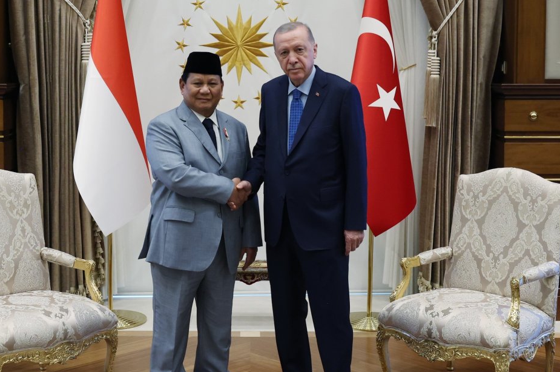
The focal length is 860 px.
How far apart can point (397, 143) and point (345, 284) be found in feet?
5.11

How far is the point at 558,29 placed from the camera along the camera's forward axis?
523 cm

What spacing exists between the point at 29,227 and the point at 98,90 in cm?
96

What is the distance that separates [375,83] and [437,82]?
52 cm

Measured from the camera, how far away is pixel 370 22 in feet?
16.3

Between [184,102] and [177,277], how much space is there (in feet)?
2.44

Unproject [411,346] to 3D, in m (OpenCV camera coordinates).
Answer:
(0.59, 0.72, 3.94)

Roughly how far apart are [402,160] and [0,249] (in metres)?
2.29

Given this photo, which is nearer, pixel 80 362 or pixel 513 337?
pixel 513 337

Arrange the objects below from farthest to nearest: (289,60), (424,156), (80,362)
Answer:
(424,156) > (80,362) > (289,60)

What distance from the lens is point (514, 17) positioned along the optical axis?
5.21 metres

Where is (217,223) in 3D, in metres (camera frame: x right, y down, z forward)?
(-0.26, 0.16, 3.61)

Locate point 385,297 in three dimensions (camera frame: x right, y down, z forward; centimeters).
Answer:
(69, 73, 572)

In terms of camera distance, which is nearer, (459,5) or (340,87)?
(340,87)

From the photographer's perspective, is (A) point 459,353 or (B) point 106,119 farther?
(B) point 106,119

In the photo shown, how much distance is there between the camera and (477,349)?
12.2 ft

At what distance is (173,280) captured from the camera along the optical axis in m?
3.64

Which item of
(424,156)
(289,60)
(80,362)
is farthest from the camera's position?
(424,156)

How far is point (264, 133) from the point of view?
373 cm

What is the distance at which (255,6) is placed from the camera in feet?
18.2

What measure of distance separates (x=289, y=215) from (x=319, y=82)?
566 mm

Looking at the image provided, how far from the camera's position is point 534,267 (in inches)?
156

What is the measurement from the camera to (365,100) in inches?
195
